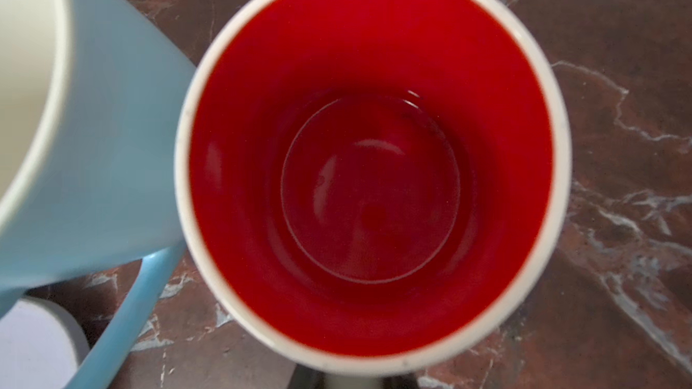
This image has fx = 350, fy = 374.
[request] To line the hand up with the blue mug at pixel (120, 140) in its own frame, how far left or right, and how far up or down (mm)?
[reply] In the end effector's frame, pointing the fingers straight at the blue mug at pixel (120, 140) calls for a shift of 51 mm left and 56 mm up.
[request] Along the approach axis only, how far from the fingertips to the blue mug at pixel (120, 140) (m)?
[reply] The blue mug at pixel (120, 140) is 0.007 m ahead.
